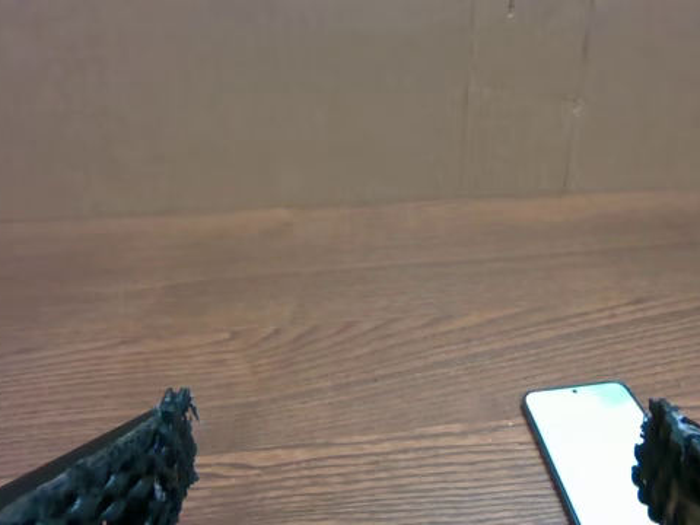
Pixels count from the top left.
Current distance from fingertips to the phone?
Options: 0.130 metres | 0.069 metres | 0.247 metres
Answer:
0.247 metres
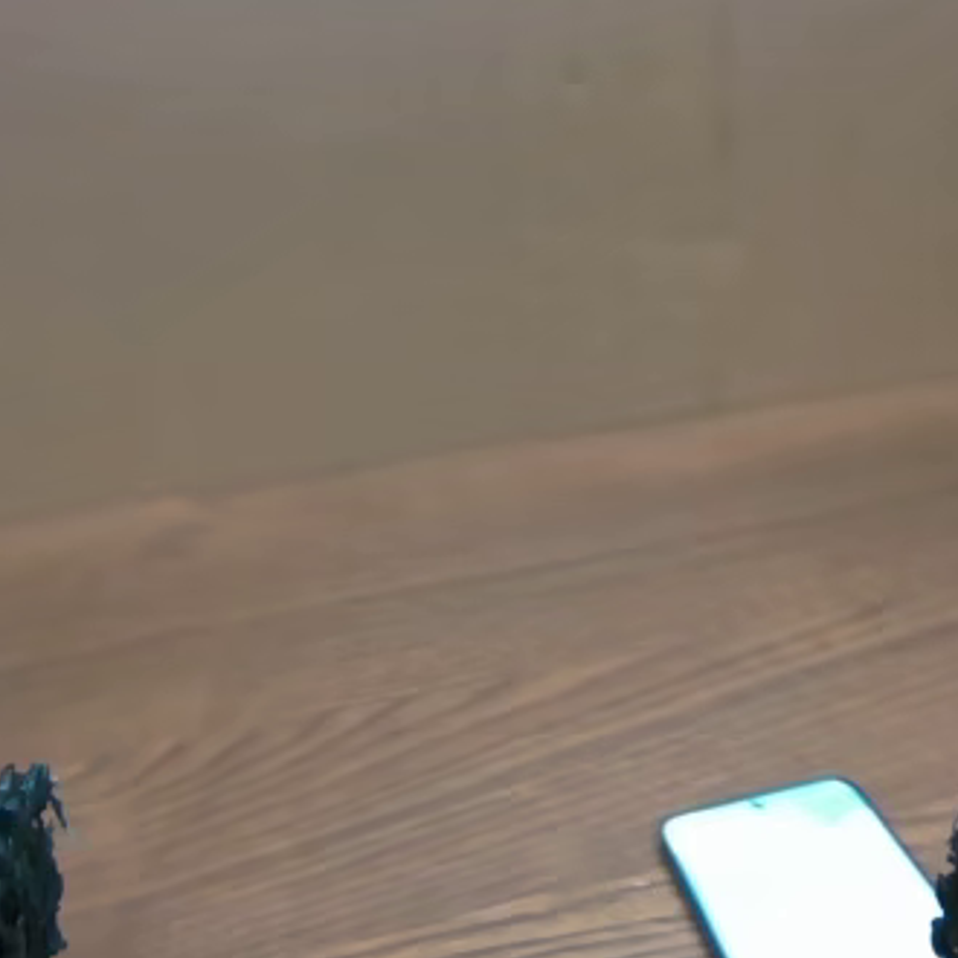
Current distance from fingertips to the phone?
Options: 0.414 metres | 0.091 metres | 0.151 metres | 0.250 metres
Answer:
0.250 metres
